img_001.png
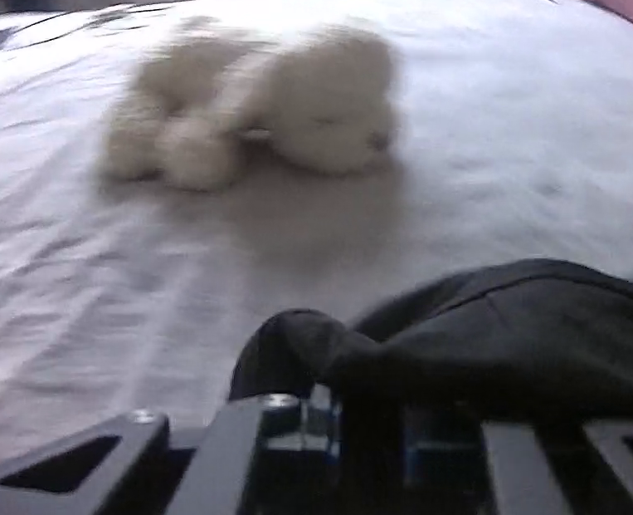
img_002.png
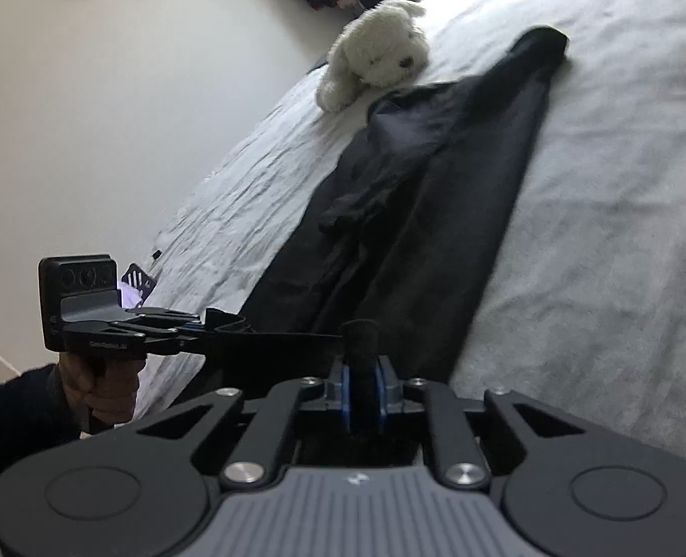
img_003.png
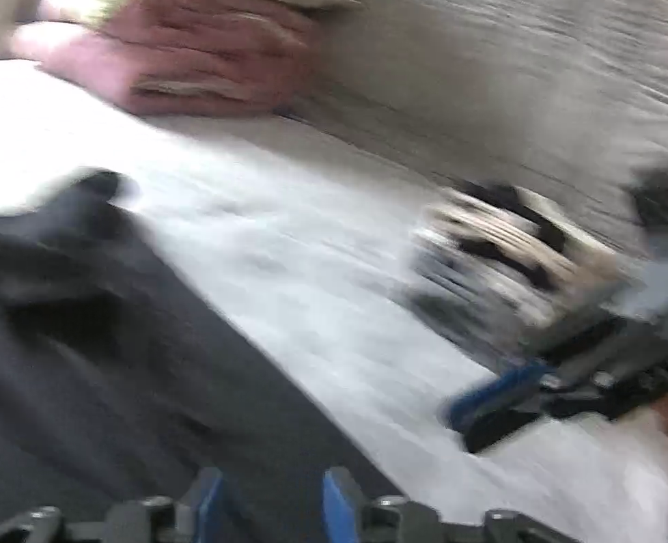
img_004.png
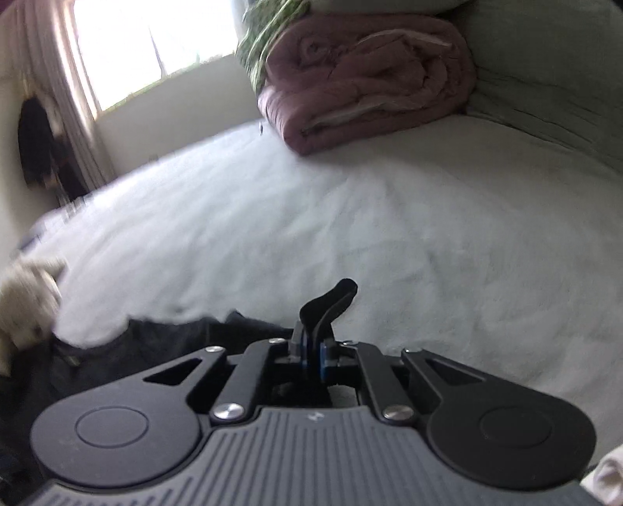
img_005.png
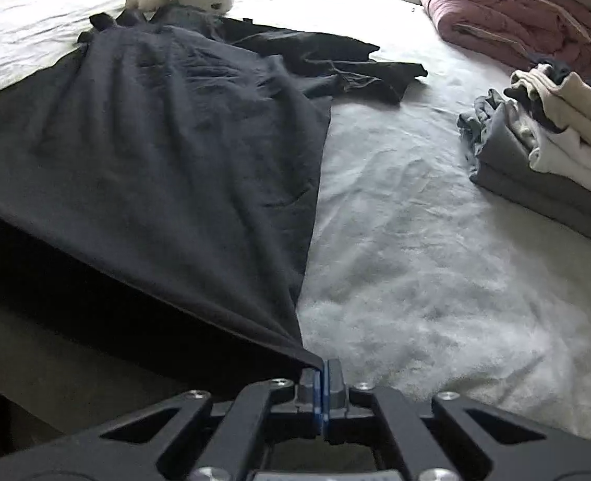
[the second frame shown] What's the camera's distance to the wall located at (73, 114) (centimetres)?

141.5 centimeters

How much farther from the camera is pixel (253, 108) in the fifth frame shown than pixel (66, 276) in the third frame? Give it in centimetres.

6.2 centimeters

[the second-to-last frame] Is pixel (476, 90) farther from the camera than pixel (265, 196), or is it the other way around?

Pixel (476, 90)

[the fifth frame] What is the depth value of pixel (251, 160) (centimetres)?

31.7 centimeters

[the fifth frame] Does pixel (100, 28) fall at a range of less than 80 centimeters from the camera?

Yep

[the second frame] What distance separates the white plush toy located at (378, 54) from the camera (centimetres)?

48.4 centimeters

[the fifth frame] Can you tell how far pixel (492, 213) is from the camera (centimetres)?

32.5 centimeters

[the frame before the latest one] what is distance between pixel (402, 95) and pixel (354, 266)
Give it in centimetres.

49.9 centimeters

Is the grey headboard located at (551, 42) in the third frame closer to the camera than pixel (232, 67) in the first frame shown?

Nope

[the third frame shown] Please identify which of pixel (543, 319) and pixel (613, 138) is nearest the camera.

Pixel (543, 319)

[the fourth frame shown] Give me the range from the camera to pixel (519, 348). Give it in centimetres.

15.9 centimeters

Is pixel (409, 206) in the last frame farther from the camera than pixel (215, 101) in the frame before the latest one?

Nope

